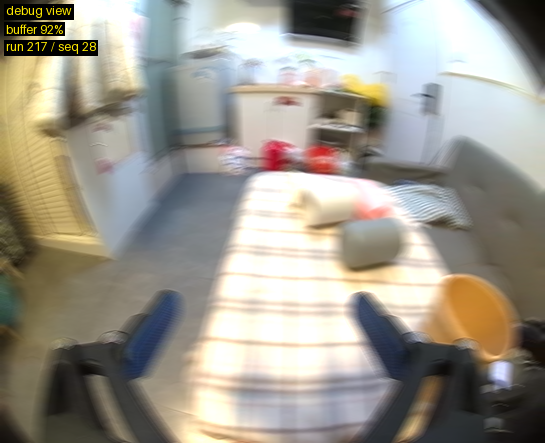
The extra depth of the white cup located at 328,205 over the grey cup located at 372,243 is 0.08 m.
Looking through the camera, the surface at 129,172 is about 1.13 m away.
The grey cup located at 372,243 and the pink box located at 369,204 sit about 0.14 m from each other.
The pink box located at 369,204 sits 0.38 m from the camera.
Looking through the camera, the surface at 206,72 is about 1.33 m away.
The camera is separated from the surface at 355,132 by 1.80 m.
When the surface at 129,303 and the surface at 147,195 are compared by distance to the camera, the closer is the surface at 129,303.
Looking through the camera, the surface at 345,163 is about 1.72 m away.
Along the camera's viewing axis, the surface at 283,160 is 1.69 m out.
